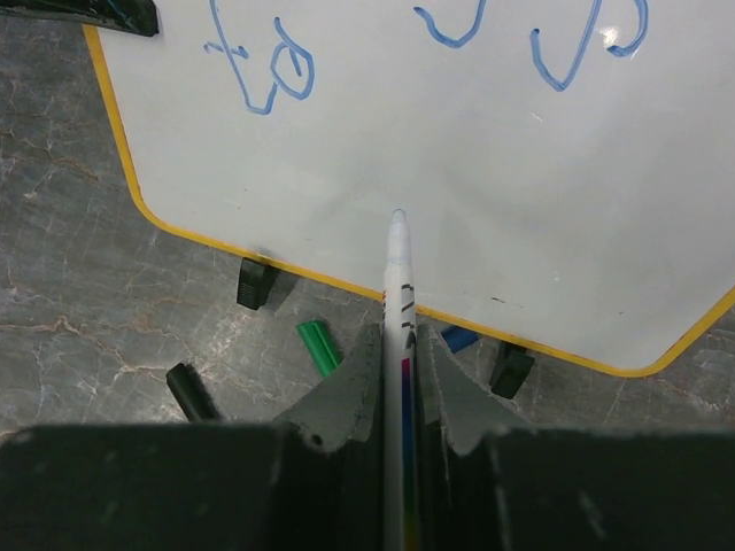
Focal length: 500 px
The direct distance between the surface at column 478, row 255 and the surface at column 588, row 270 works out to 53 mm.
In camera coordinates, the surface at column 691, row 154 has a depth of 183 mm.
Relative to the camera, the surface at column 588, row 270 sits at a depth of 229 mm.
